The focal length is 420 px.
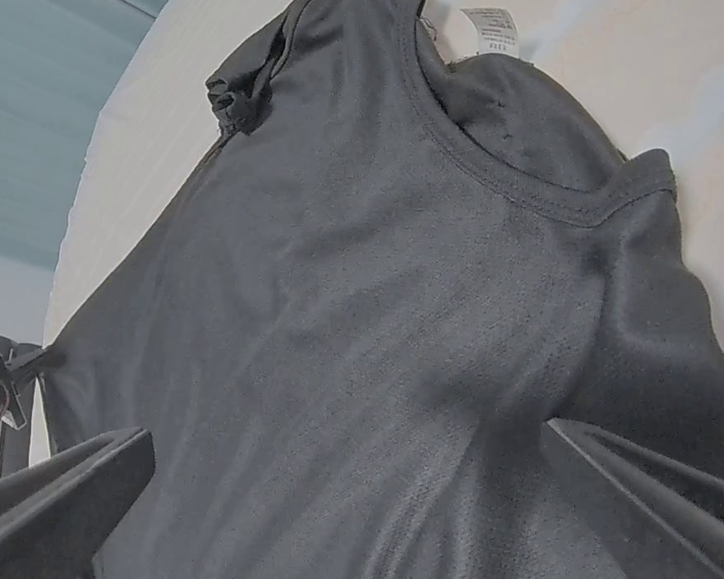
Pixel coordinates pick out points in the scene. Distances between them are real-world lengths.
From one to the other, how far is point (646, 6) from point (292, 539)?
0.272 metres

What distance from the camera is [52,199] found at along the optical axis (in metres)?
1.754

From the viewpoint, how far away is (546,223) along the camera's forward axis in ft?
0.466

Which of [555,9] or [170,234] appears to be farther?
[170,234]

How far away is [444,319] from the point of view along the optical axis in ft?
0.528

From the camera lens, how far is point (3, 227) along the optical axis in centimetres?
177.0

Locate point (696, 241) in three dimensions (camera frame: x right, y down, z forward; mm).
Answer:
(102, -11, 111)

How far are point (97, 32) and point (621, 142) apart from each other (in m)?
1.765

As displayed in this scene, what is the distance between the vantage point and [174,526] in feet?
0.828

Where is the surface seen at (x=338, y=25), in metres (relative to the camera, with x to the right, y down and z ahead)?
(-0.013, -0.171, 0.244)

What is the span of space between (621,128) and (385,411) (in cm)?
13.7

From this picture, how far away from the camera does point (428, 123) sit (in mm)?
184

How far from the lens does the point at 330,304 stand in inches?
7.97

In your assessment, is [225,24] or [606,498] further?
[225,24]

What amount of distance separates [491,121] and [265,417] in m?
0.179

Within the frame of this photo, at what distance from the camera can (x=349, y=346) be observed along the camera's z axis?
7.43 inches

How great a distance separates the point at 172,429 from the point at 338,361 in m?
0.168

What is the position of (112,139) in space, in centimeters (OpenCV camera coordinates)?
(-55.8, -32.3, 81.7)

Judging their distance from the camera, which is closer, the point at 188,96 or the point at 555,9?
the point at 555,9

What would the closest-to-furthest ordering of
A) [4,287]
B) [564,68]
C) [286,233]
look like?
1. [564,68]
2. [286,233]
3. [4,287]

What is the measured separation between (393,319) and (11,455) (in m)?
2.221

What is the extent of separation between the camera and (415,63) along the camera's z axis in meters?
0.190

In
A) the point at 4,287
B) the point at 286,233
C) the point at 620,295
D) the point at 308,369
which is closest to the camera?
the point at 620,295
